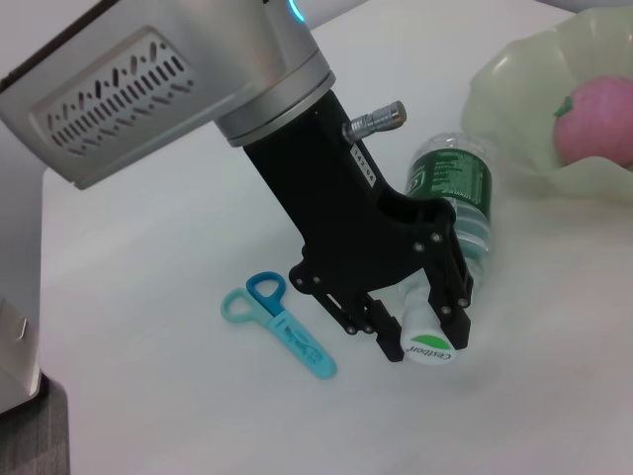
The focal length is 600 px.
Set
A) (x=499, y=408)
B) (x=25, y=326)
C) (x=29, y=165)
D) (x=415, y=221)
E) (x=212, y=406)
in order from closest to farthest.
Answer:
(x=415, y=221)
(x=499, y=408)
(x=212, y=406)
(x=29, y=165)
(x=25, y=326)

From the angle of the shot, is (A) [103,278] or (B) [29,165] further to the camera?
(B) [29,165]

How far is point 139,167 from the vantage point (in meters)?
0.689

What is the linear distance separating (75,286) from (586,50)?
0.482 meters

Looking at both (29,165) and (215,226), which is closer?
(215,226)

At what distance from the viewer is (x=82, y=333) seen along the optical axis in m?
0.494

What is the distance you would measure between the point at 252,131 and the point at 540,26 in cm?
49.7

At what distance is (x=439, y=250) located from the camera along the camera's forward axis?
0.258m

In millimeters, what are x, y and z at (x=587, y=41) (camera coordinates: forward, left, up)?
(485, -212, 159)

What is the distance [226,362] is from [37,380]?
140.4cm

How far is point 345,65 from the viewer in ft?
2.309

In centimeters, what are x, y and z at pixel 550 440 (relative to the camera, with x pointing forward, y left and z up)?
(30.1, -11.3, -10.1)

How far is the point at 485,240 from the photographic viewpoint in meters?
0.367

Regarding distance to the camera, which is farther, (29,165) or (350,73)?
(29,165)

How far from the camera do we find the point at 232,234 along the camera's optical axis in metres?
0.527

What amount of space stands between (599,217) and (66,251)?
483 mm

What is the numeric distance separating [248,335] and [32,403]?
1396 mm

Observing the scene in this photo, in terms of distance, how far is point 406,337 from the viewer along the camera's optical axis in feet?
1.018

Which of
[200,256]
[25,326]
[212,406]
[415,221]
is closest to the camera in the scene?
[415,221]

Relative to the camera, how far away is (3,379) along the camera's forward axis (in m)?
1.501

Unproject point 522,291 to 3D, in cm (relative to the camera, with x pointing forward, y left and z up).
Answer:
(37.5, -12.4, -3.3)

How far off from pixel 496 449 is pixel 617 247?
0.155m

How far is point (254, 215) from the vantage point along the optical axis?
537mm
